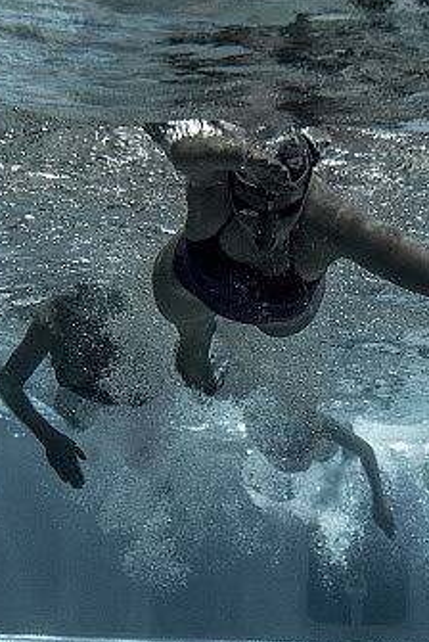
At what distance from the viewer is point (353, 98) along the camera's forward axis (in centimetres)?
664

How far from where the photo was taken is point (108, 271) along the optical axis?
10758mm

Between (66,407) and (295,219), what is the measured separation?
18.2 feet

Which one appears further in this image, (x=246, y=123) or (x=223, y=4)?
(x=246, y=123)

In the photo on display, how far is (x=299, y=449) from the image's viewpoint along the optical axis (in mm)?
14041

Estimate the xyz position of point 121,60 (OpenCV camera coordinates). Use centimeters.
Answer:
(-47, -133, 626)

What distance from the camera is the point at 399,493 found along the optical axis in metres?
44.0

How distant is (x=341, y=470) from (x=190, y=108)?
2704 cm

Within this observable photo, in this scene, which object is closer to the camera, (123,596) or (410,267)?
(410,267)

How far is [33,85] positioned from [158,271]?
4.01ft

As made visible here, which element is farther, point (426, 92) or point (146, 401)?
point (146, 401)

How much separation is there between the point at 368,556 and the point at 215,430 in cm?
564

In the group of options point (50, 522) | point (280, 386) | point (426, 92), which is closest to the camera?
point (426, 92)

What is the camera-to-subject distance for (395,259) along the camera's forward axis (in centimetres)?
541

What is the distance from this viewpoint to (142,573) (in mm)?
69865

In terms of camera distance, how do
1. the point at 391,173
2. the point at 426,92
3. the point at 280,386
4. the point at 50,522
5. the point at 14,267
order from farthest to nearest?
1. the point at 50,522
2. the point at 280,386
3. the point at 14,267
4. the point at 391,173
5. the point at 426,92

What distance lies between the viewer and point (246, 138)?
22.3ft

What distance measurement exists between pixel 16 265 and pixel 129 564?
61067 millimetres

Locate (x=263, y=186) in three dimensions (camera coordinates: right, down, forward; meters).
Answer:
(0.22, -0.60, 5.48)

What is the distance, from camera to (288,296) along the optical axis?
6.37m

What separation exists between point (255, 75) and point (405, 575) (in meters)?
22.2

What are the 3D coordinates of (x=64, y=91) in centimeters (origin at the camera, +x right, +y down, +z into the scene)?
(-83, -127, 678)

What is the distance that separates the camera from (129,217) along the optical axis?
30.2ft
